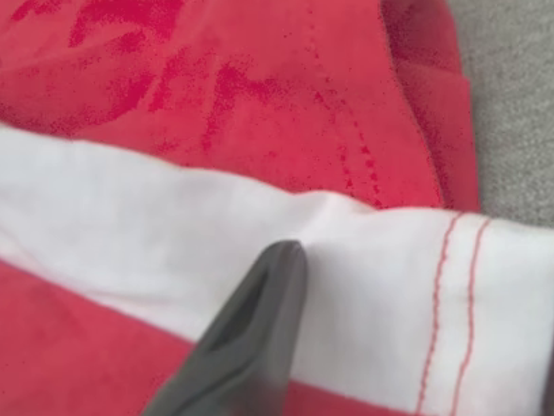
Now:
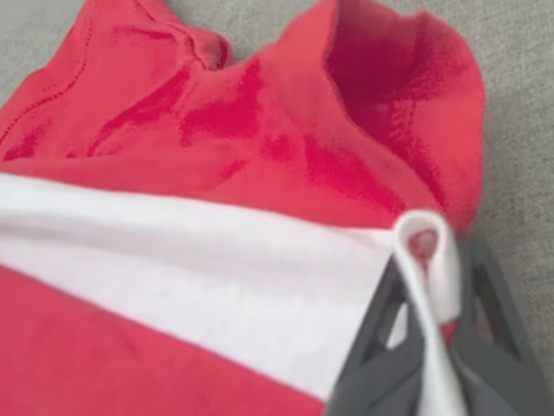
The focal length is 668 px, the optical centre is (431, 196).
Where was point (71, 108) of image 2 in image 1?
out of view
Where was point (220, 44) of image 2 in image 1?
out of view
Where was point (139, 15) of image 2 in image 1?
out of view
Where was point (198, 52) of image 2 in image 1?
out of view
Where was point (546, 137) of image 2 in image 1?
out of view
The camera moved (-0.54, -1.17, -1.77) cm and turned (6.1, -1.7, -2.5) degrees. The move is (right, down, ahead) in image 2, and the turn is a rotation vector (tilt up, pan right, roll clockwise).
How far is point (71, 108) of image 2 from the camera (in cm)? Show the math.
Match in image 1: out of view, so can't triangulate
Depth ≈ 23.9 cm
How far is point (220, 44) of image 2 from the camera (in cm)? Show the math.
Match in image 1: out of view, so can't triangulate
Depth ≈ 20.9 cm
